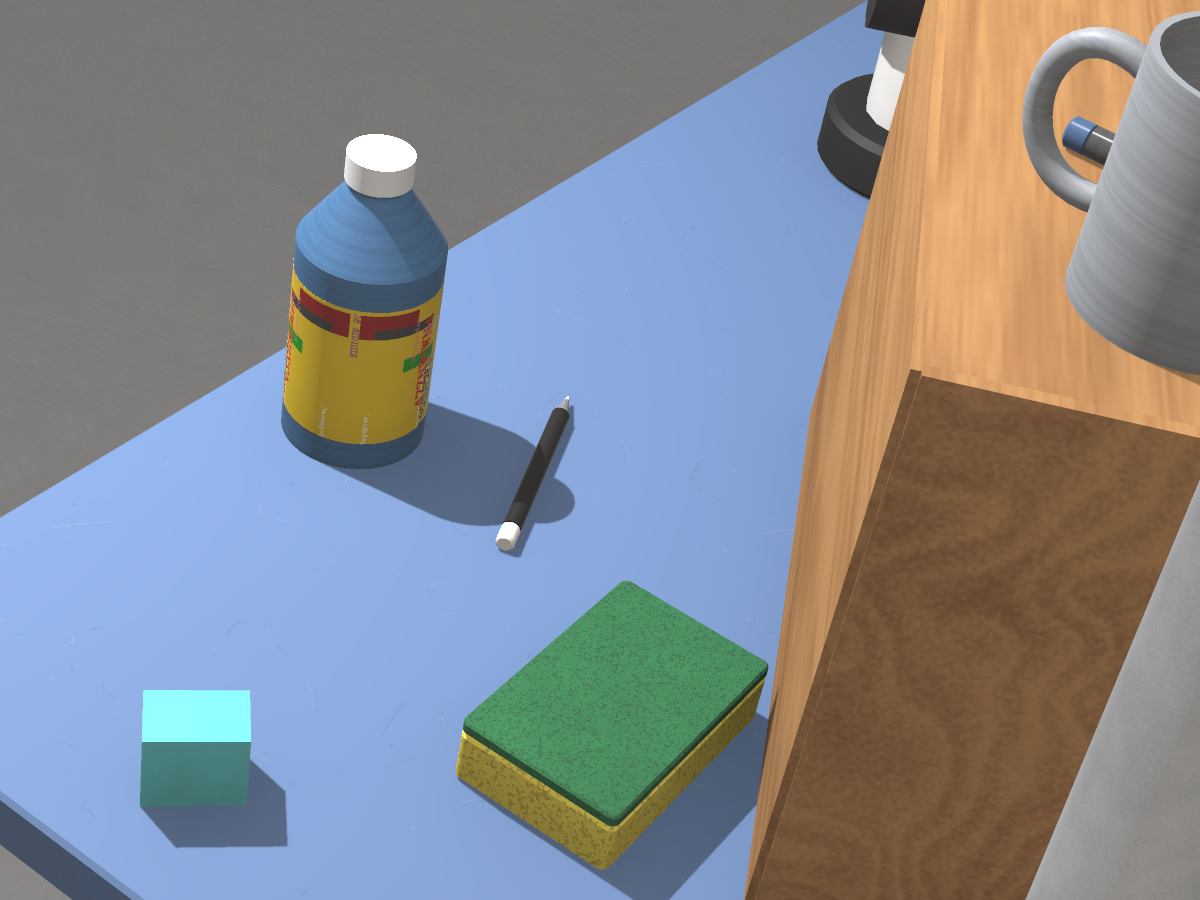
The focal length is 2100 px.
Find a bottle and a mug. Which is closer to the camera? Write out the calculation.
Bottle: pixel (364, 313), depth ≈ 90.7 cm
Mug: pixel (1135, 192), depth ≈ 64.5 cm
Compare the depths: 64.5 < 90.7
Answer: mug
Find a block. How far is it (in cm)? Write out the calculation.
Pixel: (195, 748)
Edges: (195, 690), (195, 805)
Span in pixels = 805 - 690 = 115 px
Physical span ≈ 4.4 cm
Depth = focal length · physical span / span in pixels = 2100 · 4.4 / 115 = 80.3 cm
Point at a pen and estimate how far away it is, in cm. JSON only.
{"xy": [533, 477], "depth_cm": 96.4}
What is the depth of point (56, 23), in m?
2.914
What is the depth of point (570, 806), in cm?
79.2
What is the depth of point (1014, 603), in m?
0.685
